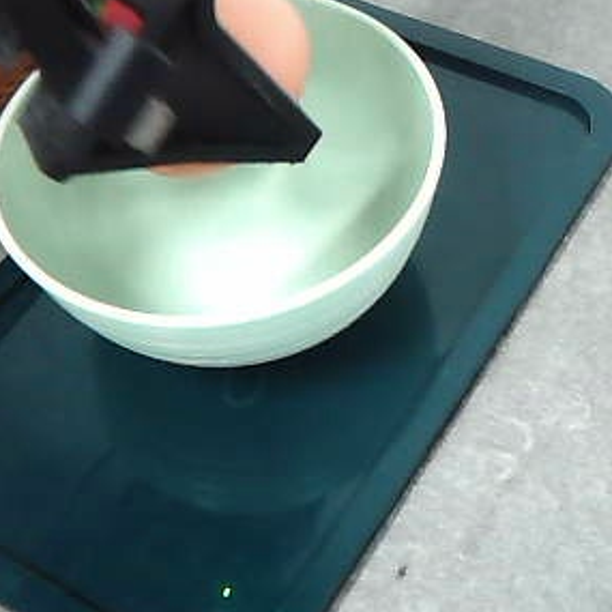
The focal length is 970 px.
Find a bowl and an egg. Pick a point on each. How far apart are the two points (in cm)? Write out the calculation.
Bowl: pixel (241, 265), depth ≈ 32.8 cm
Egg: pixel (256, 13), depth ≈ 29.0 cm
Difference in the image plane ≈ 6.8 cm
Depth difference = 32.8 - 29.0 = 3.8 cm
Total distance = √(difference in the image plane² + depth difference²) = √(6.8² + 3.8²) = 7.8 cm
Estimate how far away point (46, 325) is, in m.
0.33
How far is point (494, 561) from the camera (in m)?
0.28
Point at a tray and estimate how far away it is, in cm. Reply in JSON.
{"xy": [151, 507], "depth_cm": 29.2}
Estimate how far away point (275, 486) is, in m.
0.29
